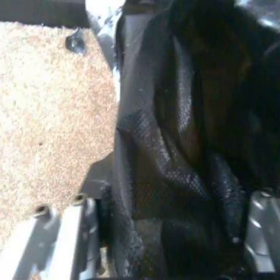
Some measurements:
Input: Work out whether point (9, 199) or point (4, 24) is the more distant one.
Output: point (4, 24)
Input: Quick check: how far is point (9, 199) from point (56, 145)? A rough figure will do.
Output: 10 centimetres
Input: Quick one: depth of point (56, 145)? A rough figure will do.
Output: 36 centimetres
Input: Estimate how far from the lens point (71, 122) is. A rough figure will do.
Output: 37 centimetres
